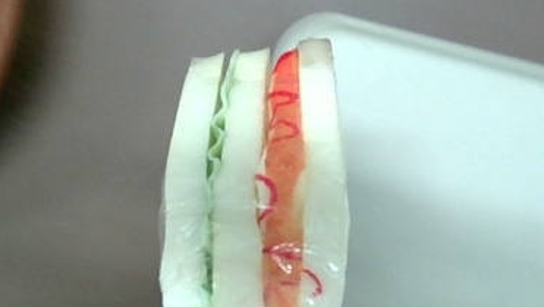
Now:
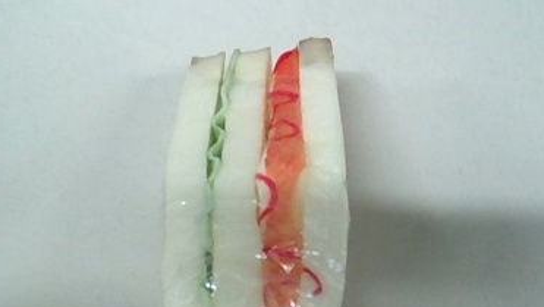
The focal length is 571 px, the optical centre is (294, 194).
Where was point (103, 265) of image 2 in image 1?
[412, 278]
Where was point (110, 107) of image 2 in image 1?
[446, 185]
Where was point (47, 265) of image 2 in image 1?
[376, 272]
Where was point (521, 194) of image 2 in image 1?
out of view
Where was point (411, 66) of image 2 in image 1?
out of view
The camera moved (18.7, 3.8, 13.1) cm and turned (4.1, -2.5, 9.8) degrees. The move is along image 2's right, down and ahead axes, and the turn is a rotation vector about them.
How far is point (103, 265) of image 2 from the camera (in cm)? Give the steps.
Match in image 1: (412, 278)
Lens distortion: small
Corrected for the turn = (412, 278) rotated by (-4.1, 2.5, -9.8) degrees = (456, 297)
Parallax in x = 456 - 103 = 353 px
Pixels from centre = 456 - 294 = 162 px
Depth = (focal length * move right - pixels from centre * move ahead) / parallax = (571 * 18.7 - 162 * 13.1) / 353 = (10677.7 - 2122.2) / 353 = 8555.5 / 353 = 24.2 cm
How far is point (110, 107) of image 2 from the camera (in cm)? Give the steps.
Match in image 1: (446, 185)
Lens distortion: small
Corrected for the turn = (446, 185) rotated by (-4.1, 2.5, -9.8) degrees = (473, 198)
Parallax in x = 473 - 110 = 363 px
Pixels from centre = 473 - 294 = 179 px
Depth = (focal length * move right - pixels from centre * move ahead) / parallax = (571 * 18.7 - 179 * 13.1) / 363 = (10677.7 - 2344.9) / 363 = 8332.8 / 363 = 23.0 cm
